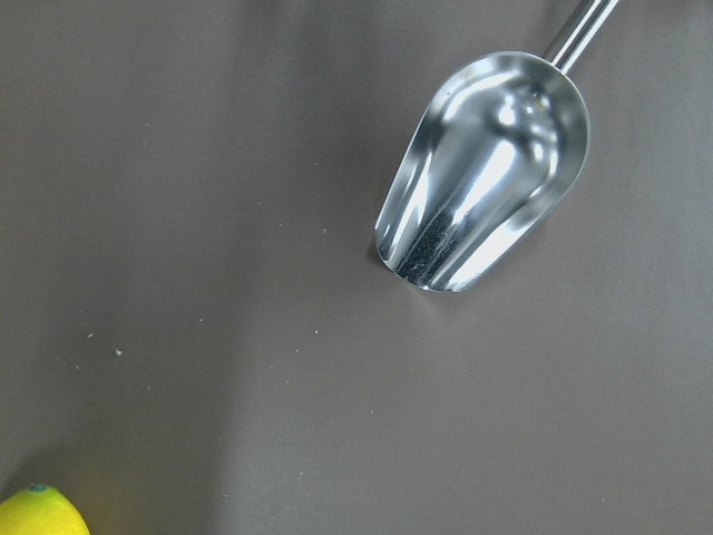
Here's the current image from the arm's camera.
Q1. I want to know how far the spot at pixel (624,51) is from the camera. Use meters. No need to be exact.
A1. 0.35

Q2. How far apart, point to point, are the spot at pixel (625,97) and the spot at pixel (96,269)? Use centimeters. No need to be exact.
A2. 36

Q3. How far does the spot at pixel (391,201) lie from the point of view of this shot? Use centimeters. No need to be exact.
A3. 31

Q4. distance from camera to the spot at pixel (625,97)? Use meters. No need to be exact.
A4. 0.35

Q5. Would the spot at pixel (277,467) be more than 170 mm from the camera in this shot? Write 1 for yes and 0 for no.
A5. 1

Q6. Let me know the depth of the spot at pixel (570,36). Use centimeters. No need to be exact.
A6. 31

